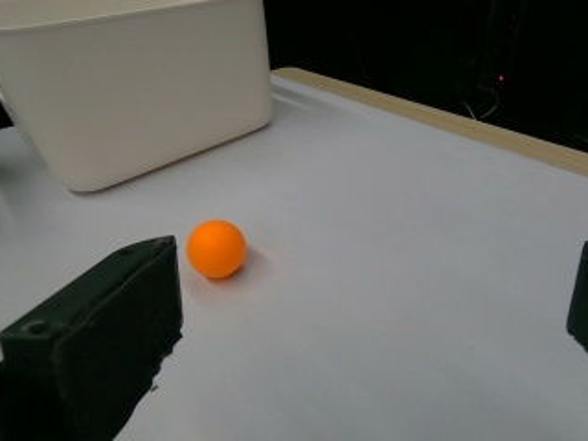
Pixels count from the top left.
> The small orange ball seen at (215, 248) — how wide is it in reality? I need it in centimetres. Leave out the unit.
3.8
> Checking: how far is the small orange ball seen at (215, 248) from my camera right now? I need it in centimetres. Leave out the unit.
26.3
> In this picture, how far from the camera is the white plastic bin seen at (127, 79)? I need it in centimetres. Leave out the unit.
34.7
